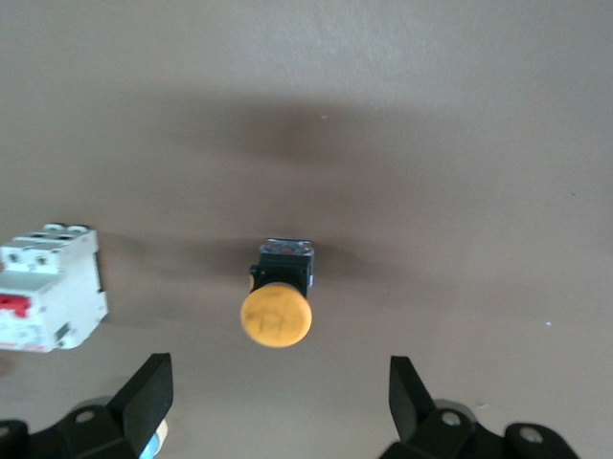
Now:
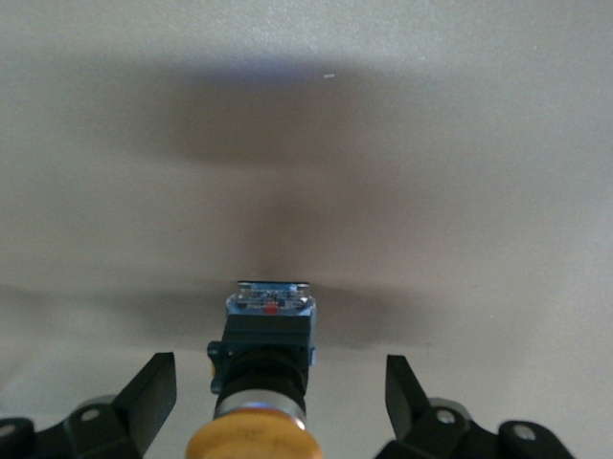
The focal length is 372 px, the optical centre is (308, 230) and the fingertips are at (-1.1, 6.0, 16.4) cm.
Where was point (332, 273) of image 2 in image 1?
[326, 236]
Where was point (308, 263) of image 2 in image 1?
[311, 228]
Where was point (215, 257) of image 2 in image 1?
[254, 222]
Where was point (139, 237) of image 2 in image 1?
[206, 207]
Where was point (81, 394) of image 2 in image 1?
[163, 313]
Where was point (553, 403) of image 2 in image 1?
[475, 333]
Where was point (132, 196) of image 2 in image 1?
[203, 180]
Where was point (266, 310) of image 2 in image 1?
[284, 252]
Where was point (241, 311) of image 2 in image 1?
[269, 252]
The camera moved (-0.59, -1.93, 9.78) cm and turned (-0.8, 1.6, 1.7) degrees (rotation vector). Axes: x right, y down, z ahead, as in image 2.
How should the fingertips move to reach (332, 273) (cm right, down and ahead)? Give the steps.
Same point in image 1: (326, 236)
Lens distortion: small
Without the rotation = (326, 236) rotated by (0.8, -1.6, -1.7) degrees = (316, 230)
Parallax in y = 230 − 273 = -43 px
Pixels from centre = 230 − 230 = 0 px
Depth = (focal length × move down − pixels from centre × move ahead) / parallax = (372 × (-1.93) − 0 × 9.78) / (-43) = (-717.96 − 0) / (-43) = -717.96 / (-43) = 16.7 cm
Right of the camera = (x − centre x) × depth / focal length = (332 − 308) × 16.7 / 372 = 1.1 cm
Down from the camera = (y − centre y) × depth / focal length = (273 − 230) × 16.7 / 372 = 1.9 cm
From the fingertips = (right, down, depth) − fingertips = (1.1, 1.9, 16.7) − (-1.1, 6.0, 16.4) = (2.2, -4.1, 0.3) cm
Between the fingers? no
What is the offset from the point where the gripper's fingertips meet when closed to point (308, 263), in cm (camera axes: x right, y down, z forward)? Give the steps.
Same point in image 1: (311, 228)
Lens distortion: small
Without the rotation = (311, 228) rotated by (0.8, -1.6, -1.7) degrees = (300, 223)
Parallax in y = 223 − 263 = -40 px
Pixels from centre = 223 − 230 = -7 px
Depth = (focal length × move down − pixels from centre × move ahead) / parallax = (372 × (-1.93) − (-7) × 9.78) / (-40) = (-717.96 − (-68.46)) / (-40) = -649.5 / (-40) = 16.2 cm
Right of the camera = (x − centre x) × depth / focal length = (308 − 308) × 16.2 / 372 = 0.0 cm
Down from the camera = (y − centre y) × depth / focal length = (263 − 230) × 16.2 / 372 = 1.4 cm
From the fingertips = (right, down, depth) − fingertips = (0.0, 1.4, 16.2) − (-1.1, 6.0, 16.4) = (1.1, -4.6, -0.2) cm
Between the fingers? no
